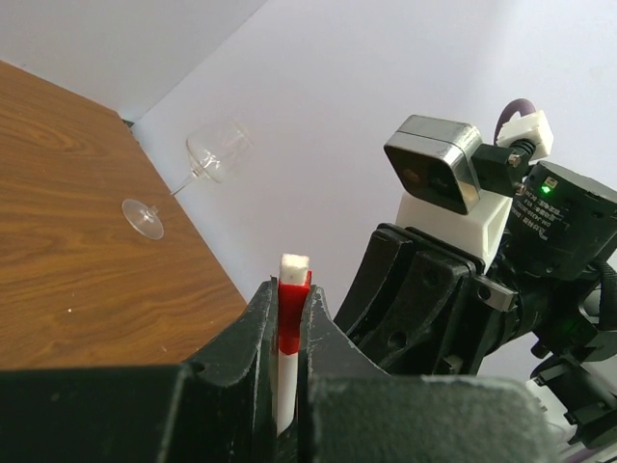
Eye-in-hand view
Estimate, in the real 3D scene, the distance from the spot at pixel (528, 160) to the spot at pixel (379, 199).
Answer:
57.0 cm
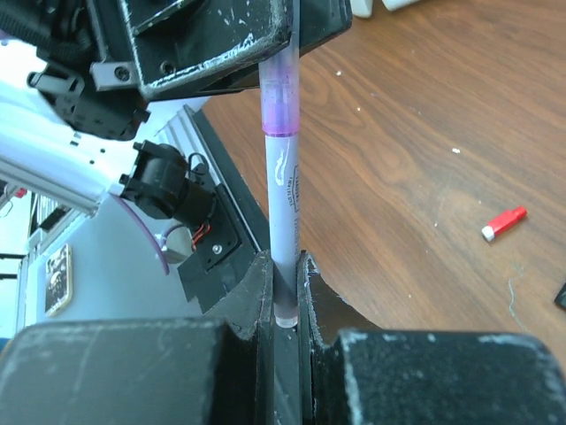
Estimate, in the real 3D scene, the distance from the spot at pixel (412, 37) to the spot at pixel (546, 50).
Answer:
16.6 cm
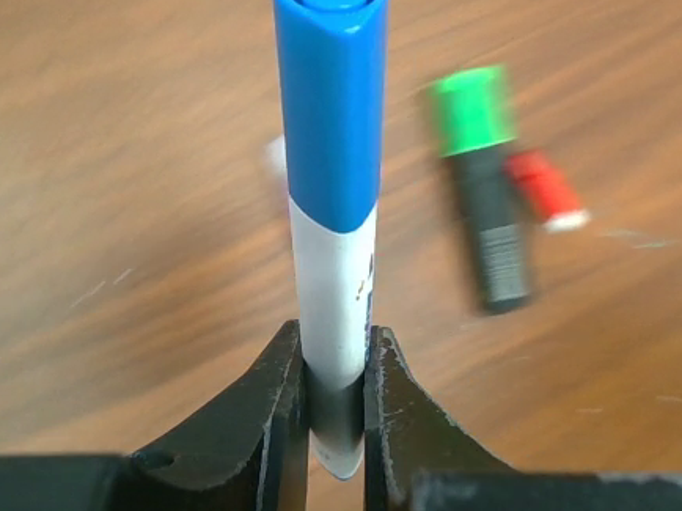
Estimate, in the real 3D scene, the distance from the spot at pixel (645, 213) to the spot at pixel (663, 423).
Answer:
11.0 cm
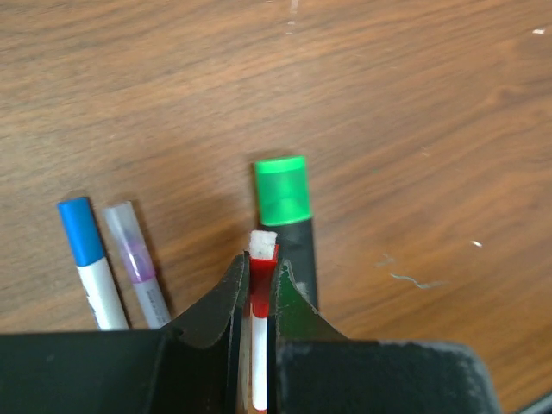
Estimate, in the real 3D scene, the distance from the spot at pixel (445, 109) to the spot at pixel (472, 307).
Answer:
14.1 cm
